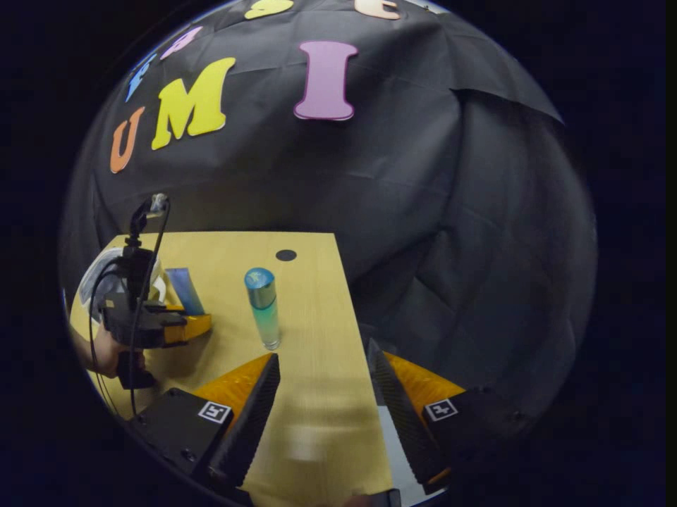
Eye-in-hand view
Which lies at the greater depth: the surface at x=297, y=210 or the blue tube at x=187, y=291?
The surface at x=297, y=210

camera to the surface at x=405, y=320 distance pls
1043 millimeters

Taking depth into account, what's the distance between the surface at x=403, y=229 and the surface at x=354, y=246?
194 millimeters

Do you think the surface at x=254, y=255 or the surface at x=422, y=213 is closer to the camera?
The surface at x=254, y=255

